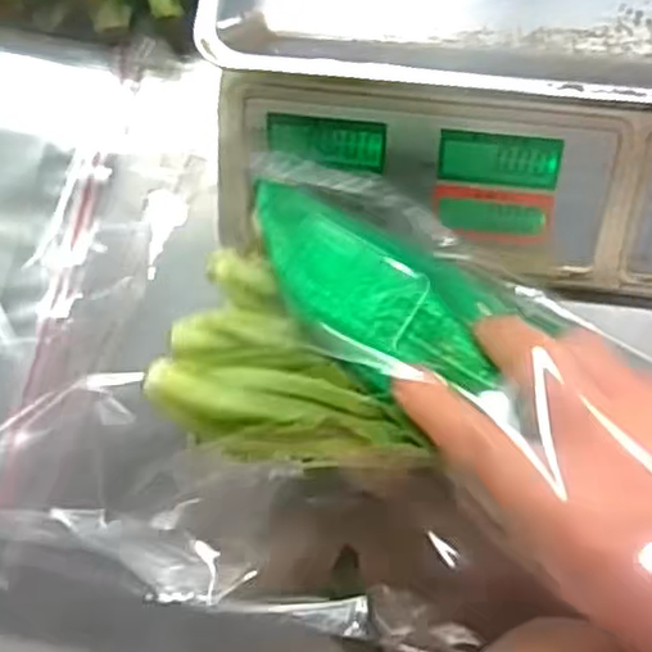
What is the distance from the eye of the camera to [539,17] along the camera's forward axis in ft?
1.181

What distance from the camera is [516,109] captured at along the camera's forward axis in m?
0.381

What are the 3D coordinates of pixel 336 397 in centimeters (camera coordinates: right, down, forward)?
(0.5, 2.4, 31.7)

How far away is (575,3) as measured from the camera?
0.360 meters

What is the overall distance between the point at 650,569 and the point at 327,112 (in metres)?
0.242

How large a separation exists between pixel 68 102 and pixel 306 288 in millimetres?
240

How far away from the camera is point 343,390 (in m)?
0.318

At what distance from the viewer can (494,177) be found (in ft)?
1.319

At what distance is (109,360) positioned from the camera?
454 mm

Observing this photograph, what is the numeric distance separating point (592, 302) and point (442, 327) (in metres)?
0.166

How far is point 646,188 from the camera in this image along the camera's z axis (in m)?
0.392

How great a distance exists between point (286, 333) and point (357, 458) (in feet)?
0.185

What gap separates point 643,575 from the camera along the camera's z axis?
268mm

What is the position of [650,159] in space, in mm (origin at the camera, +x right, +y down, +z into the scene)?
(155, -79, 382)

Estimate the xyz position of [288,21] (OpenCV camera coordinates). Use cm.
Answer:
(-1.7, -13.9, 36.6)

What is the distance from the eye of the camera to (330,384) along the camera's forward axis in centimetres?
31.8
